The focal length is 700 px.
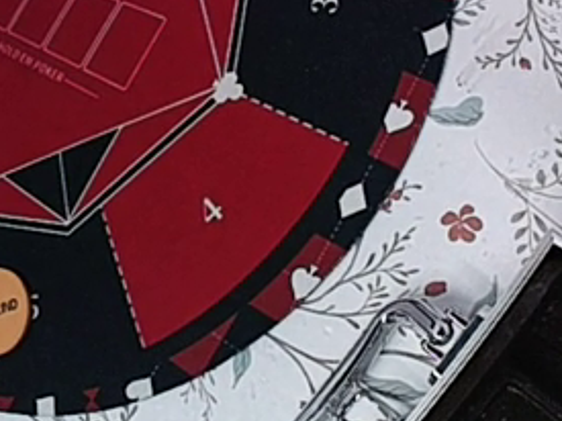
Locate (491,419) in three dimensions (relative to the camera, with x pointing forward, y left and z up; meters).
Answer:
(0.259, -0.084, -0.082)

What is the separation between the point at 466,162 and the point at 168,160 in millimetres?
145

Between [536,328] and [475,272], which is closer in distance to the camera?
[536,328]

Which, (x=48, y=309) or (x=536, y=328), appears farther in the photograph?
(x=48, y=309)

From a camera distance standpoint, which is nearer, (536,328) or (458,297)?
(536,328)

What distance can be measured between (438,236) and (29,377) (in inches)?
8.56

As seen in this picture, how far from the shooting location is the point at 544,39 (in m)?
0.291

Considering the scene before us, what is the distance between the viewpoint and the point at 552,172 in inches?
10.98

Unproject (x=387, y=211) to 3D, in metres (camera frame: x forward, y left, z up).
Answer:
(0.301, -0.046, -0.001)

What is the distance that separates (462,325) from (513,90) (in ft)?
0.356

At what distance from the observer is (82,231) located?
35.1 centimetres

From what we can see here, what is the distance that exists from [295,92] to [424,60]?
0.063 metres

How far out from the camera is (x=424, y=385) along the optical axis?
0.914ft

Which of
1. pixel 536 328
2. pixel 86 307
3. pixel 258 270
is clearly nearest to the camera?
pixel 536 328

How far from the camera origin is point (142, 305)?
0.329m

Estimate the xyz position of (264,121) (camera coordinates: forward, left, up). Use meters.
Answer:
(0.329, 0.008, 0.042)

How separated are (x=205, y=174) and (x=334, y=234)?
0.235 feet

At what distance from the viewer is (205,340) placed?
1.030 feet

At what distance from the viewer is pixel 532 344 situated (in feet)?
0.845

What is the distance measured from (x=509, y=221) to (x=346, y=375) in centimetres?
9.2

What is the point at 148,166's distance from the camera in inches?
13.61

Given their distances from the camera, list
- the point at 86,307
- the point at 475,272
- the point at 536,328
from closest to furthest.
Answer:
1. the point at 536,328
2. the point at 475,272
3. the point at 86,307

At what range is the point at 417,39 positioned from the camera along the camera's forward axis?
311 mm
